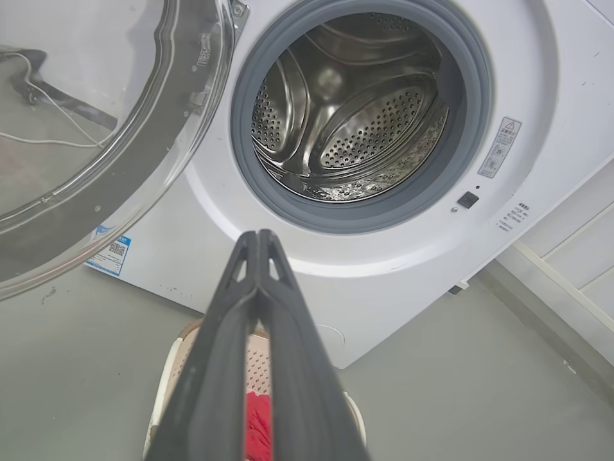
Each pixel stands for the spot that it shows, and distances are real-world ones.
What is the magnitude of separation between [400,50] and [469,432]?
0.945m

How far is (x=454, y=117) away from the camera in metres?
0.449

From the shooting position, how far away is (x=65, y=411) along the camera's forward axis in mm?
415

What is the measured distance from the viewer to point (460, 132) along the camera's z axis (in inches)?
17.66

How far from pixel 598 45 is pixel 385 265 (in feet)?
1.262

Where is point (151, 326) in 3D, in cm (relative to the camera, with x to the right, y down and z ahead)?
(-29.7, 18.4, 57.7)

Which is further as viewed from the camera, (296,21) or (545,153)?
(545,153)

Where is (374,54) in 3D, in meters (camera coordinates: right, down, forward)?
(0.151, -0.396, 0.715)

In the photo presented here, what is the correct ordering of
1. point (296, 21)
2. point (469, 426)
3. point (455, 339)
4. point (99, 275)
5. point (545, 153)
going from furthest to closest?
point (455, 339), point (469, 426), point (99, 275), point (545, 153), point (296, 21)

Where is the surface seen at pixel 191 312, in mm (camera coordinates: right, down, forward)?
(-243, 171, 641)

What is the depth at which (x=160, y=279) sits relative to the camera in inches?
22.62

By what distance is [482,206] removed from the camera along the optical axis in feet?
1.659

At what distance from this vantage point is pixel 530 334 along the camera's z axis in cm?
151.0

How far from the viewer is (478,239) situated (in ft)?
1.713

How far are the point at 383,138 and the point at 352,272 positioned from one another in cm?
41.3

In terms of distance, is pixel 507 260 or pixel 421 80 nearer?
pixel 421 80

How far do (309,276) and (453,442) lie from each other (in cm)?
60.1

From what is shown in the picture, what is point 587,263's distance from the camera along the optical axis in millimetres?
1577

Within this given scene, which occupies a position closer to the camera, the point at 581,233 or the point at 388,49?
the point at 388,49

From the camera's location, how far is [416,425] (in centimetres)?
77.9

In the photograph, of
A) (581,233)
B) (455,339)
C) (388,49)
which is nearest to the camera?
(388,49)

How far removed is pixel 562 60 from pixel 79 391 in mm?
781

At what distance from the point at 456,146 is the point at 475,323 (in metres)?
1.083
